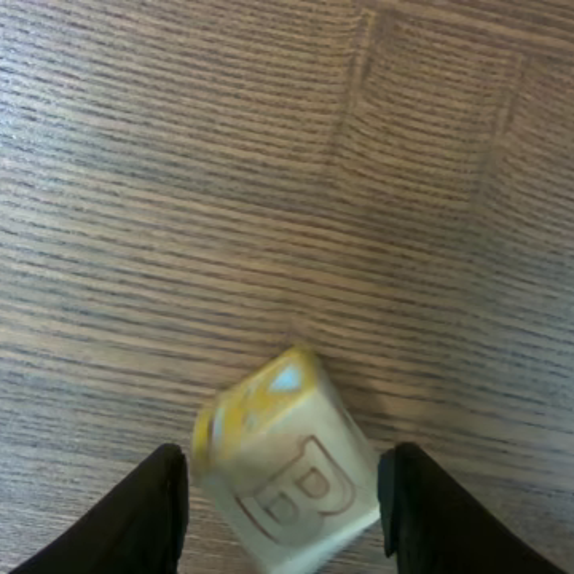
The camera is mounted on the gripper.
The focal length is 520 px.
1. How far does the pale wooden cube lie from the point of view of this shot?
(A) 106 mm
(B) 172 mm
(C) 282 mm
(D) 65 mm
(A)
